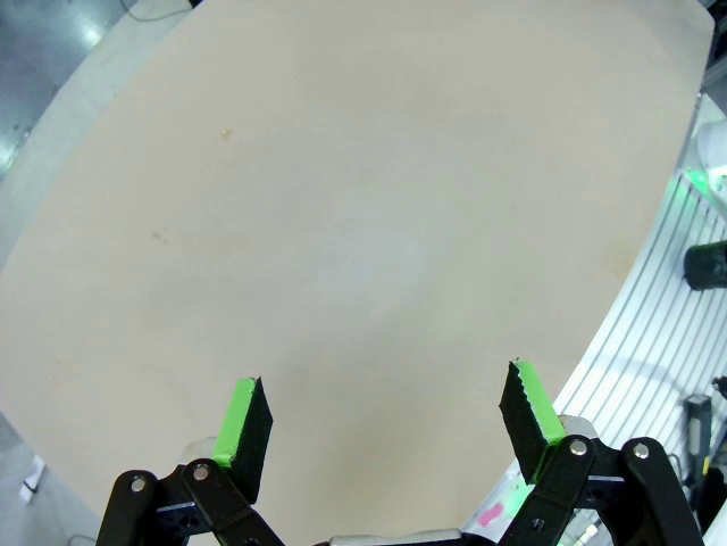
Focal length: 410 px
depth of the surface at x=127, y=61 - 1333 mm.
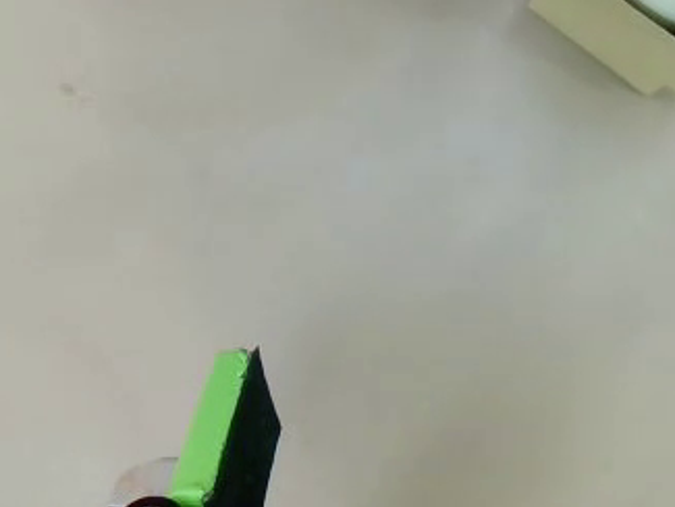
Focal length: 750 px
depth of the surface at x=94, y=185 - 407 mm.
